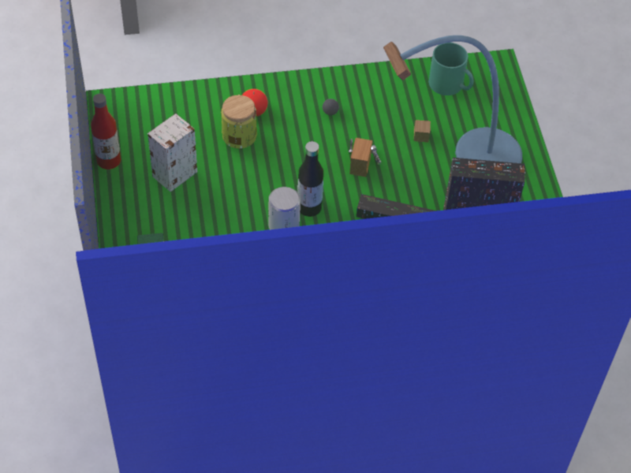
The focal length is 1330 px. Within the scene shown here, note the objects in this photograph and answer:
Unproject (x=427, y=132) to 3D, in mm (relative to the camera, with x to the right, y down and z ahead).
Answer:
(283, -263, 3357)

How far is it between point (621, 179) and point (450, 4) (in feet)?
3.032

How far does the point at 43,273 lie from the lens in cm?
400.7

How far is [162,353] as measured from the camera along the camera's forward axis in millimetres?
2754

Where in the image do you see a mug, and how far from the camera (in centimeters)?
(449, 69), 340.2 centimeters

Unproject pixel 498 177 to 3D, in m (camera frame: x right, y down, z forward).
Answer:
(0.422, -0.135, 3.069)

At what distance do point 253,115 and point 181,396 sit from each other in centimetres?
76.4

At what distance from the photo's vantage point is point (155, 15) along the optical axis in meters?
4.649

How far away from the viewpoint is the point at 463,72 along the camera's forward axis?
343.8cm

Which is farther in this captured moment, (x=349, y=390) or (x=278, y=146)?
(x=278, y=146)

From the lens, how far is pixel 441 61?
3.502 m

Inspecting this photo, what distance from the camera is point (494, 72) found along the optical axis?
121.56 inches

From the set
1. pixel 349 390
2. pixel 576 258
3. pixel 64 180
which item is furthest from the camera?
pixel 64 180

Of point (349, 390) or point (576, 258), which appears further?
point (349, 390)

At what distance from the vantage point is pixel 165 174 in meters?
3.230

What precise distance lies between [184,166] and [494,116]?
76.2cm

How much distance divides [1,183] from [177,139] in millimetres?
1242

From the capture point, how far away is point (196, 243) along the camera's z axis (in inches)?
97.28
